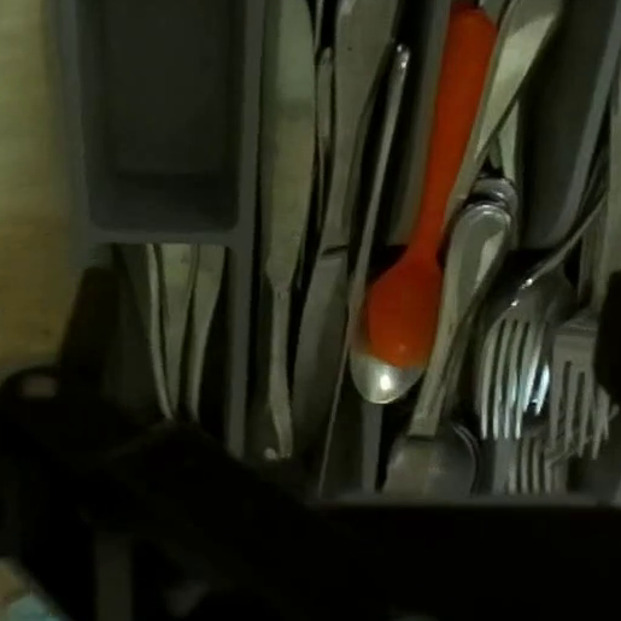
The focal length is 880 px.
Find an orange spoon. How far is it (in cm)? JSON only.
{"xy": [406, 290], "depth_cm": 37.6}
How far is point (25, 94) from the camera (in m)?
0.371
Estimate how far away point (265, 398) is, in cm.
41.2
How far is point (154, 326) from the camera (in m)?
0.403
